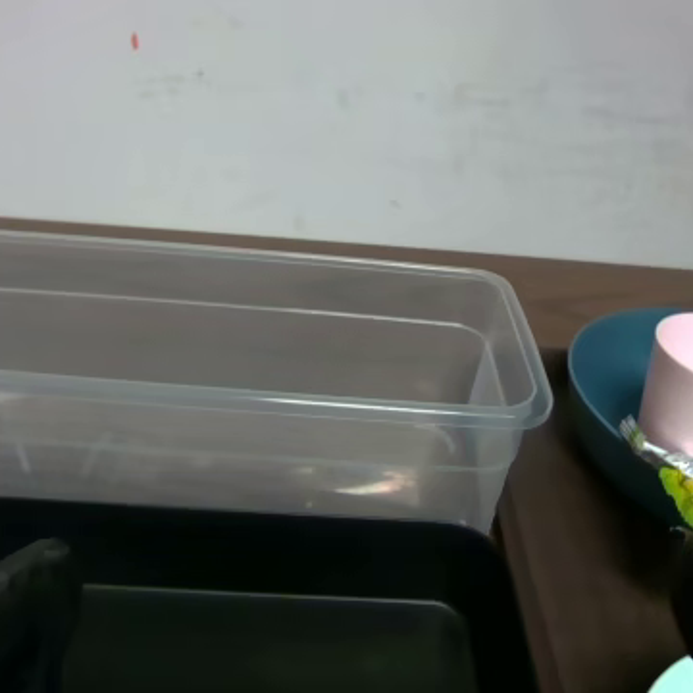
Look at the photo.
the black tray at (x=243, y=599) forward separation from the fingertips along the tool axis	5 in
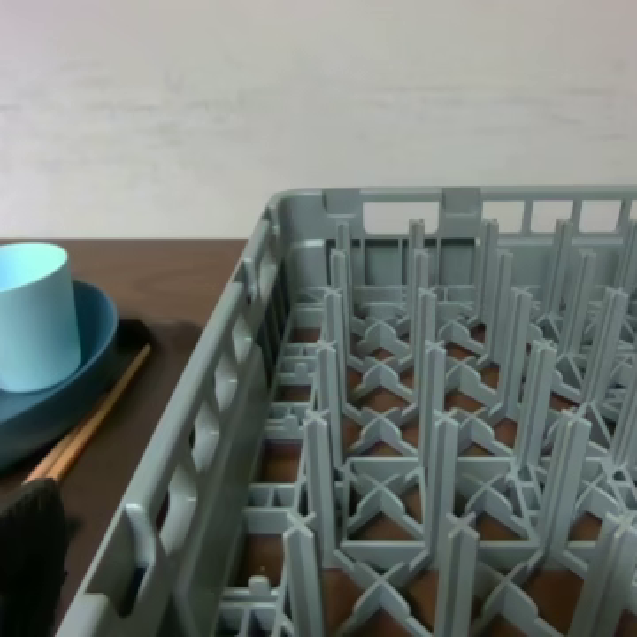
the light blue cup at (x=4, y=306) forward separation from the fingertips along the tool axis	9 in
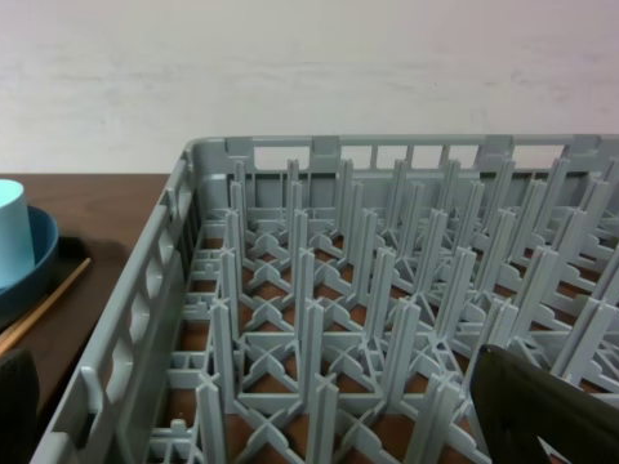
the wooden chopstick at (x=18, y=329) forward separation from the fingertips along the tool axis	8 in
